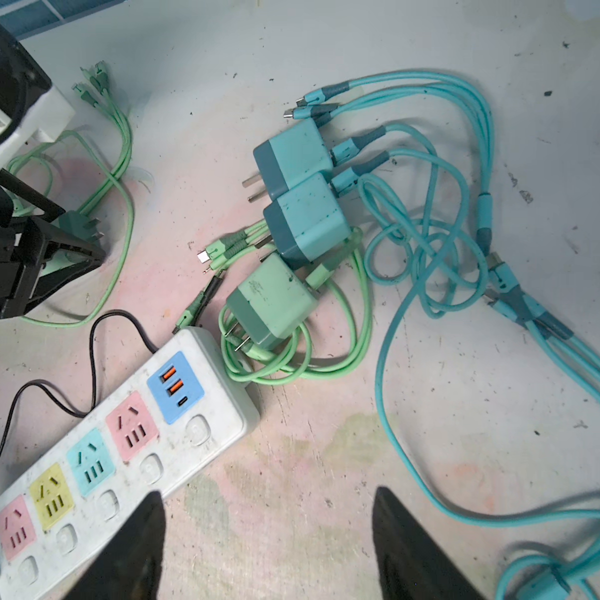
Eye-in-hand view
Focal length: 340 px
If you had to nudge the strip into the gripper's reach, which direction, left or right, in the camera frame would you nudge it? right
After applying np.flipud to the image, which would appear higher, the light green charger or the strip? the strip
If the strip were pushed sideways until it fit snugly against the light green charger, which way would it travel in the photo, left or right? right
